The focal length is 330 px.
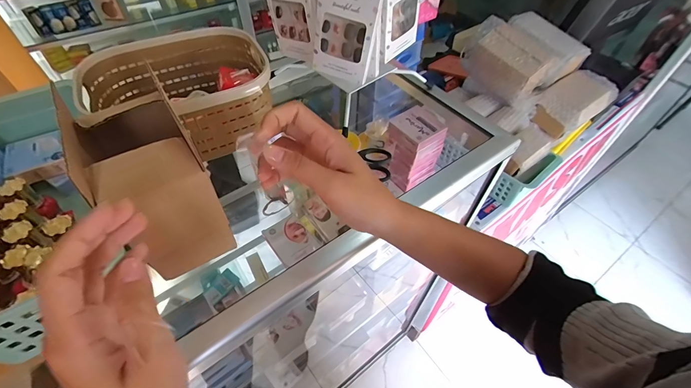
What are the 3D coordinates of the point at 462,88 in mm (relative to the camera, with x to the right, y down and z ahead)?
(280, -252, 782)

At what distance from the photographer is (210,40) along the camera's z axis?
1.509ft

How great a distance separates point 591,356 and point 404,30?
403 mm

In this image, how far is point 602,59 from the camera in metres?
0.882

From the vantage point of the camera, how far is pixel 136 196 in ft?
0.815

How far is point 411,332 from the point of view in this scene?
126.0cm

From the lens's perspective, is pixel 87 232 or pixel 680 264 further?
pixel 680 264

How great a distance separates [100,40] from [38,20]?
8.57 inches

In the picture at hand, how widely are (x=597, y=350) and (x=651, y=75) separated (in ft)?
3.347

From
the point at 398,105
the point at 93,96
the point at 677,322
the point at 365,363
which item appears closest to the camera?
the point at 93,96

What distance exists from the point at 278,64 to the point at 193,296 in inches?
21.89

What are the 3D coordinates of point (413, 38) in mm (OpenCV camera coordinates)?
(93, -214, 450)

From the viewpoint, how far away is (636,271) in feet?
4.656

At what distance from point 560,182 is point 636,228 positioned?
39.23 inches

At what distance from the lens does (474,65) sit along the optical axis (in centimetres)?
71.2

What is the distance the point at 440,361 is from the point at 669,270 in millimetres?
1076

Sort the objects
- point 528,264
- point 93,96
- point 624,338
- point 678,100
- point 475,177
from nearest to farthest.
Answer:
1. point 624,338
2. point 528,264
3. point 93,96
4. point 475,177
5. point 678,100

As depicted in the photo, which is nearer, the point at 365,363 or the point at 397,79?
the point at 397,79

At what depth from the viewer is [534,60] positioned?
2.023 feet

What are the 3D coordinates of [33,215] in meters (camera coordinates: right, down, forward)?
(-0.308, 0.021, 0.325)

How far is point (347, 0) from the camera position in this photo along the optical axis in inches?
13.58

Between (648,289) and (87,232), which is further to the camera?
(648,289)

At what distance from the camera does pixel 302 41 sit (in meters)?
0.413
